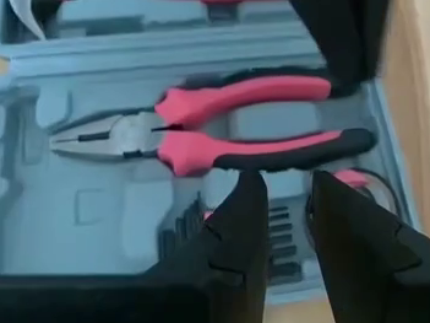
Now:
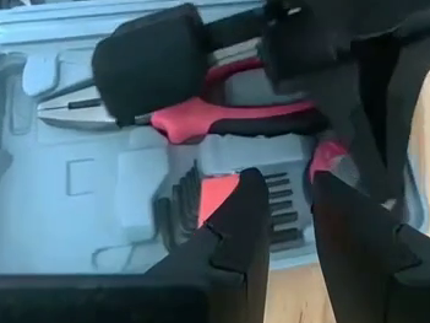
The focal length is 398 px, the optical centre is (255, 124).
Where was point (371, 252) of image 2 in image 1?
on the gripper
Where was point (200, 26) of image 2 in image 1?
moved
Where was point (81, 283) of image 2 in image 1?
on the gripper
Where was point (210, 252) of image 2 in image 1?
on the gripper
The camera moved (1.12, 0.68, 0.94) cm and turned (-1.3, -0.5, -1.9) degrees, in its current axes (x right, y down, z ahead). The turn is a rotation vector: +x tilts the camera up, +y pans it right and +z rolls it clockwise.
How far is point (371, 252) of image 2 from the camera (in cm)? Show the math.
In image 1: it moves with the camera, so can't triangulate
Depth: about 6.6 cm
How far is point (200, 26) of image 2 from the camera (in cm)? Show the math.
In image 1: it moved, so can't triangulate
Depth: about 14.4 cm
